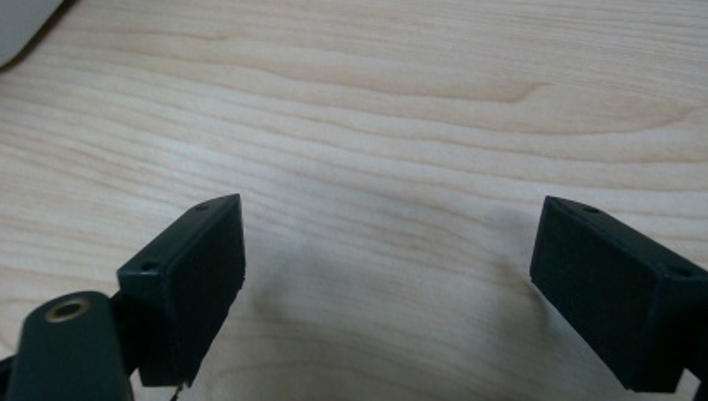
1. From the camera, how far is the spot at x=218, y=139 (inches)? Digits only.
5.4
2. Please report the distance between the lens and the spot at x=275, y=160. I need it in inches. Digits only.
5.1
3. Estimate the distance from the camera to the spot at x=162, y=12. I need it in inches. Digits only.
7.1
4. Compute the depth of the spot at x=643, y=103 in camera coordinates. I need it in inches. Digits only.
5.3
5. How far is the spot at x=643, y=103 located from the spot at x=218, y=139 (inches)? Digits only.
6.1
